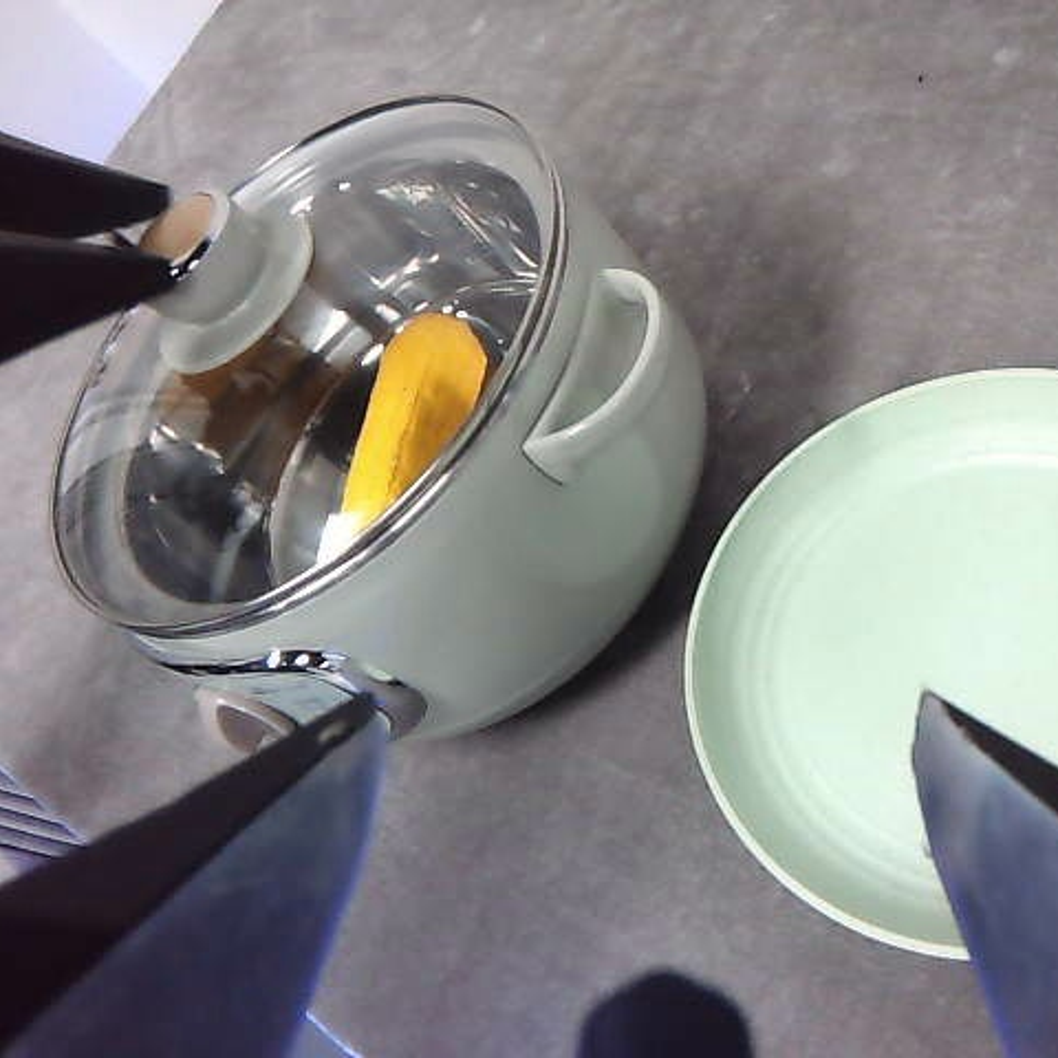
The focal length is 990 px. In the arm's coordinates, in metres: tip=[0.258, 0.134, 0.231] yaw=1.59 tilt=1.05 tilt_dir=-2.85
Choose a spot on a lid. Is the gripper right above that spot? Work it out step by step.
Lid: at (219, 419)
Where the gripper would land: (947, 1006)
Error right in the picture ≈ -0.269 m
Error up in the picture ≈ 0.243 m
Picture right, in the arm's axes = (cos(yaw), sin(yaw)) = (cos(1.59), sin(1.59)) = (-0.019, 1.000)
Picture up, in the arm's axes = (-sin(yaw), cos(yaw)) = (-1.000, -0.019)
Move = error right · picture right + error up · picture up = -0.269 · (-0.019, 1.000) + 0.243 · (-1.000, -0.019) = (-0.238, -0.274) m
New position = tip + move = (0.258, 0.134) + (-0.238, -0.274) = (0.020, -0.140) m
Length of the move = √((-0.238)² + (-0.274)²) = 0.363 m
Lined up (within 0.02 m)? 0.363 ≥ 0.02, so no
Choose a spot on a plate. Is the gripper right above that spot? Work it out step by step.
Plate: at (1045, 549)
Where the gripper would land: (947, 1006)
Error right in the picture ≈ 0.059 m
Error up in the picture ≈ 0.138 m
Picture right, in the arm's axes = (cos(yaw), sin(yaw)) = (cos(1.59), sin(1.59)) = (-0.019, 1.000)
Picture up, in the arm's axes = (-sin(yaw), cos(yaw)) = (-1.000, -0.019)
Move = error right · picture right + error up · picture up = 0.059 · (-0.019, 1.000) + 0.138 · (-1.000, -0.019) = (-0.139, 0.056) m
New position = tip + move = (0.258, 0.134) + (-0.139, 0.056) = (0.119, 0.190) m
Length of the move = √((-0.139)² + 0.056²) = 0.150 m
Lined up (within 0.02 m)? 0.150 ≥ 0.02, so no
